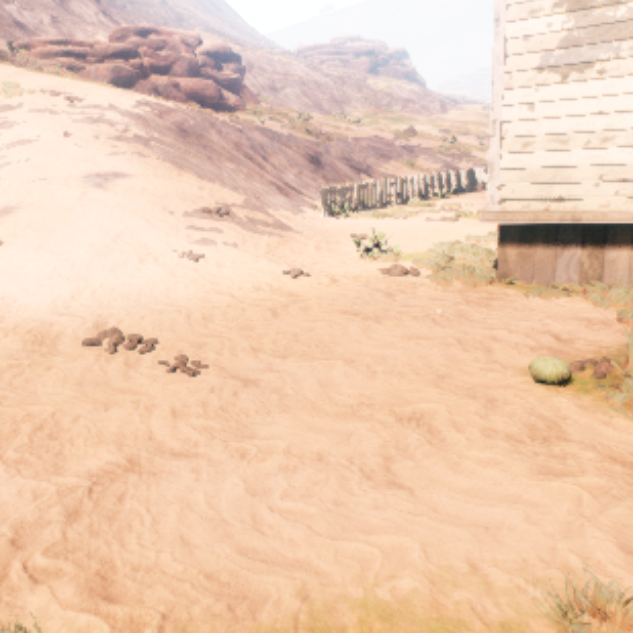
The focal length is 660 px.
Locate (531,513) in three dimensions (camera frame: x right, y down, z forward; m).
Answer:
(1.14, 1.09, 3.92)

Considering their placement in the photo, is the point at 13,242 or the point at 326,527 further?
the point at 13,242

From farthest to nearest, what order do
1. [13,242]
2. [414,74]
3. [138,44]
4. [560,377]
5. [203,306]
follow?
[414,74]
[138,44]
[13,242]
[203,306]
[560,377]

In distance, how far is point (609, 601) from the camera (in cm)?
309

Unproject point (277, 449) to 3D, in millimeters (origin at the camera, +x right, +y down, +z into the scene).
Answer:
(-306, 938, 4651)

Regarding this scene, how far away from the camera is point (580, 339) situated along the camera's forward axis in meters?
7.33

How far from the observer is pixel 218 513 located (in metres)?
3.78

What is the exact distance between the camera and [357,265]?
1230cm

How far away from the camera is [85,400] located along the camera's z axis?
17.8 feet

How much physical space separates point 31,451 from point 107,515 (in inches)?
43.9

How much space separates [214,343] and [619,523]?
4452mm

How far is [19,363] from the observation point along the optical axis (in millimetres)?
6285

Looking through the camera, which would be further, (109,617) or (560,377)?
(560,377)

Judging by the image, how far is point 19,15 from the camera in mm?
40027

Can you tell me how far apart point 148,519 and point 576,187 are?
306 inches

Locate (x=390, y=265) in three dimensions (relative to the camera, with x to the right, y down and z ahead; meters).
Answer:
(1.20, -0.92, 12.12)

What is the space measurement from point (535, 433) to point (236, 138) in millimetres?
21972

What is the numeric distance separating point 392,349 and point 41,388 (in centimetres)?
353

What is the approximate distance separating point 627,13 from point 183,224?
25.6 feet

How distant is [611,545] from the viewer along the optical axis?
3591 mm

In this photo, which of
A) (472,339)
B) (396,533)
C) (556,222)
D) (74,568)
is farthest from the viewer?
(556,222)

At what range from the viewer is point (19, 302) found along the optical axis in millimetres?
8310

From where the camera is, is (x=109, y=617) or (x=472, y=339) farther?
(x=472, y=339)
